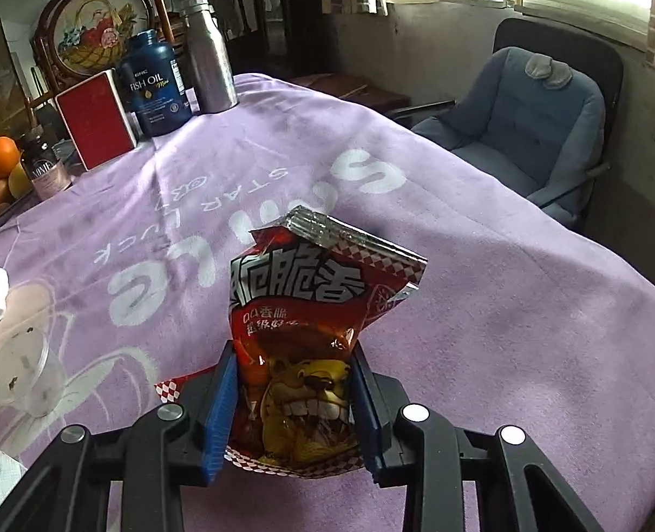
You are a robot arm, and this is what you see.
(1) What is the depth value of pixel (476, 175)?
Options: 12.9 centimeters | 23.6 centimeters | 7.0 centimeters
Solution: 23.6 centimeters
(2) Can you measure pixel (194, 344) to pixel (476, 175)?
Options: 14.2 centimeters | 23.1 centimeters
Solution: 23.1 centimeters
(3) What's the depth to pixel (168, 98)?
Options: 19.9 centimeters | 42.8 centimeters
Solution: 42.8 centimeters
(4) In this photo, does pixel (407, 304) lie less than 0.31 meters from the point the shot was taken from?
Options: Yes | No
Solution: Yes
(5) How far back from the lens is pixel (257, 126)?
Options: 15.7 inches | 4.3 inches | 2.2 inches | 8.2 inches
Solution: 15.7 inches
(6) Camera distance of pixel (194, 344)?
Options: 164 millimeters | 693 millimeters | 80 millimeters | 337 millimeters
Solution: 164 millimeters
